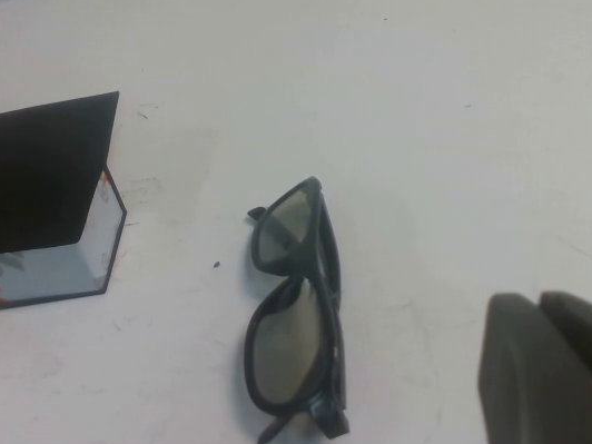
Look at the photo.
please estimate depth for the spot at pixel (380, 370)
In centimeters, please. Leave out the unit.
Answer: 28.3
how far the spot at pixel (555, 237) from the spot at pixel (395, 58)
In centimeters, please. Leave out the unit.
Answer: 21.3
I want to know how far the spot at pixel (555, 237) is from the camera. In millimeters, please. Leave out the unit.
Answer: 325
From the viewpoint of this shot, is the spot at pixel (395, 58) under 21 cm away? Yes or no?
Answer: no
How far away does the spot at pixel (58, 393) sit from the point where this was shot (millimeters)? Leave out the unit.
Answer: 301
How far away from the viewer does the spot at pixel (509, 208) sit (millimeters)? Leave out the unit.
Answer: 346
